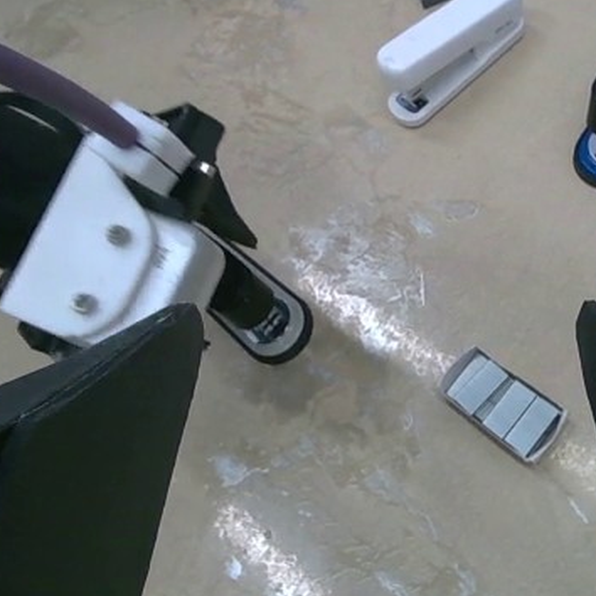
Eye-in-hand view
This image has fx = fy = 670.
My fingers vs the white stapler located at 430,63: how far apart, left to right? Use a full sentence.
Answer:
The left/right gap between the gripper fingers and the white stapler located at 430,63 measures 0.9 in right.
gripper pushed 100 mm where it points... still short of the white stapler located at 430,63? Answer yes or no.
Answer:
Yes
